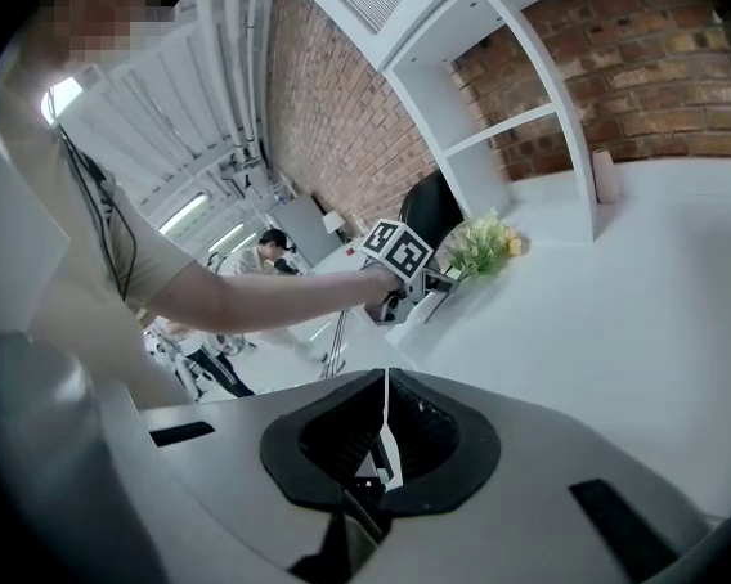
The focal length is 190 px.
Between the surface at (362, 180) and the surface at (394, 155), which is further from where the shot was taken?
The surface at (362, 180)
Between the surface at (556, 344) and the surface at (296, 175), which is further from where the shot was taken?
The surface at (296, 175)
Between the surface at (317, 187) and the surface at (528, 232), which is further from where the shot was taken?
The surface at (317, 187)
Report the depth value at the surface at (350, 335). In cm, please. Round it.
Approximately 192cm
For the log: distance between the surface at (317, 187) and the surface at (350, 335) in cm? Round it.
Approximately 158cm
